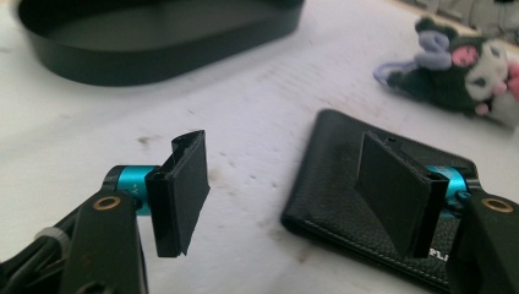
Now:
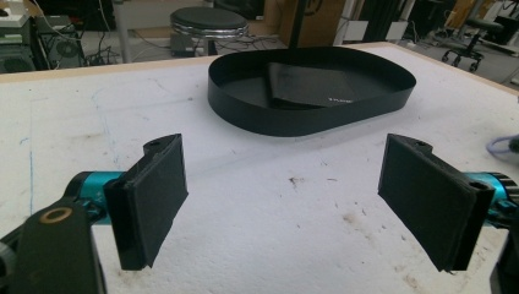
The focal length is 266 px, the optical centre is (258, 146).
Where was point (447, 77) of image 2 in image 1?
out of view
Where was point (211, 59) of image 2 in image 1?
out of view
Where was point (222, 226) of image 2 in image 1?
[30, 224]
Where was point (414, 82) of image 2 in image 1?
[302, 1]
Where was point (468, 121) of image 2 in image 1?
[359, 41]
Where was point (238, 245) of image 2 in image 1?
hidden
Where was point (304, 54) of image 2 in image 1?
out of view
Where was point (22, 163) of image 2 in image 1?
out of view
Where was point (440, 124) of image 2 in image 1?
[331, 46]
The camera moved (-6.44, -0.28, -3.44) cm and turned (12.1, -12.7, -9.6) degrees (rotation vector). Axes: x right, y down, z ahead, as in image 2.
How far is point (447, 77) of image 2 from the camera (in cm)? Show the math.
In image 1: out of view, so can't triangulate
Depth ~ 49.2 cm
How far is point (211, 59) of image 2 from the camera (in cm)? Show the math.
In image 1: out of view, so can't triangulate
Depth ~ 42.8 cm
